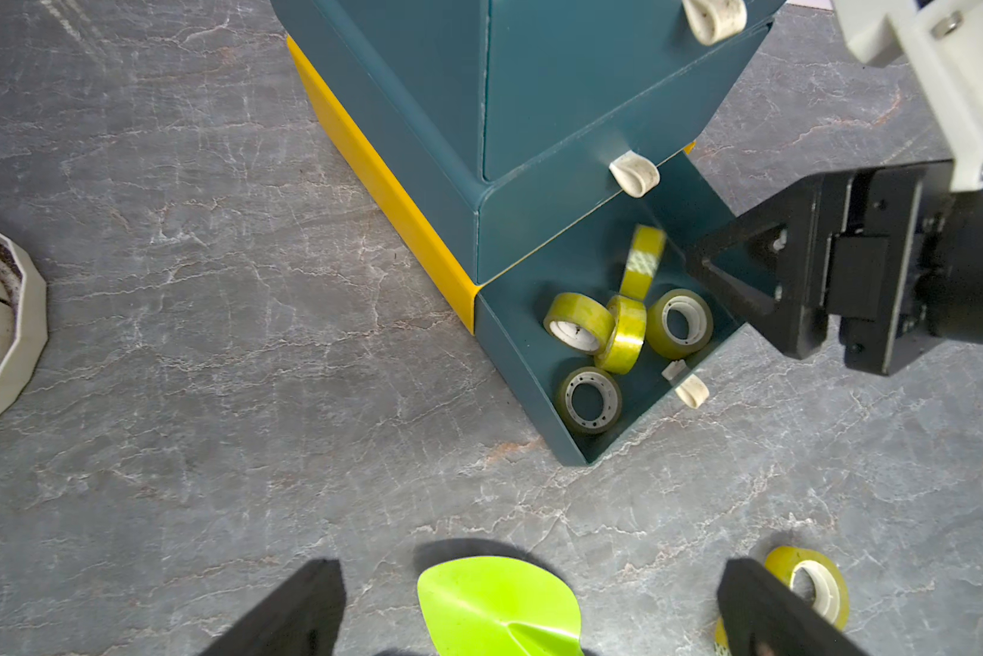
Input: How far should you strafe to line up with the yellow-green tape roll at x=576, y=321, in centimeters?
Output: right: 3.4 centimeters
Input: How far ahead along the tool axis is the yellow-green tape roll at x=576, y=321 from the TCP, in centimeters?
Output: 17.6 centimeters
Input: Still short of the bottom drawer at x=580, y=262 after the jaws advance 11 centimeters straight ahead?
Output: yes
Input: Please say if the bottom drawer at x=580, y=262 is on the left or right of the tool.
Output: right
